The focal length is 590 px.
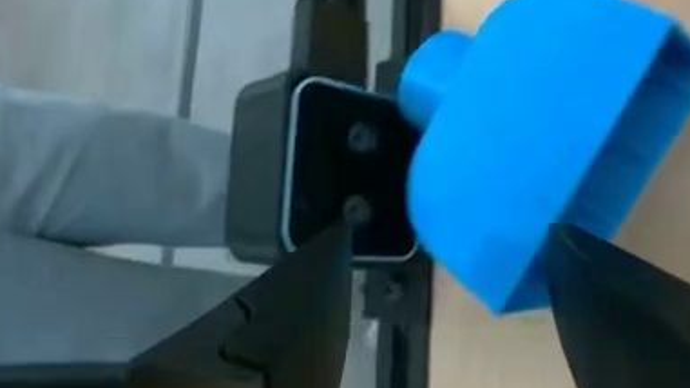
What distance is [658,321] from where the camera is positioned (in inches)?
2.61

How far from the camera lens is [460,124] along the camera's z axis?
115mm

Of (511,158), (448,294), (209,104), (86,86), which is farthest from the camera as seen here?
(86,86)

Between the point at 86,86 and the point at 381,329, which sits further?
the point at 86,86

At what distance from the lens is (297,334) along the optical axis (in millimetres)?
70

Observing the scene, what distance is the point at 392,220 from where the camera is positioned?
151mm

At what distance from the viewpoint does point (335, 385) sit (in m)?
0.092

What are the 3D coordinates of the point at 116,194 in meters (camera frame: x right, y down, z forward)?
(-0.274, 0.000, 0.734)

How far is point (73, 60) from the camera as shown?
8.717 feet

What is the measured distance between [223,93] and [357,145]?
1696 mm

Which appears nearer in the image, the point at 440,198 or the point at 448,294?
the point at 440,198

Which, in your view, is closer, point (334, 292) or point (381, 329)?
point (334, 292)

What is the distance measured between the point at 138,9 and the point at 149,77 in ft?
1.052

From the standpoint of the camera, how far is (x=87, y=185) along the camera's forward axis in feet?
2.333

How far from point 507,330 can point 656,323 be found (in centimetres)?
8.2

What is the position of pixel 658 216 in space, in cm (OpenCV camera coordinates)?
(6.7, 0.5, 12.1)

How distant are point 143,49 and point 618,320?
2.305 m

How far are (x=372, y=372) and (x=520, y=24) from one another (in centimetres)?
11.4

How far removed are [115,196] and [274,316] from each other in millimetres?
717

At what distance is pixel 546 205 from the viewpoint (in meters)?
0.105

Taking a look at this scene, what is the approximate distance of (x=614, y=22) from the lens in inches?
3.94

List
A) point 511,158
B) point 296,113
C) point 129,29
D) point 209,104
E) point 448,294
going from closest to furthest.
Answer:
1. point 511,158
2. point 296,113
3. point 448,294
4. point 209,104
5. point 129,29

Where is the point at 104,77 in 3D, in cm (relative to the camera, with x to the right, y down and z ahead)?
(-96.7, -47.5, 241.4)
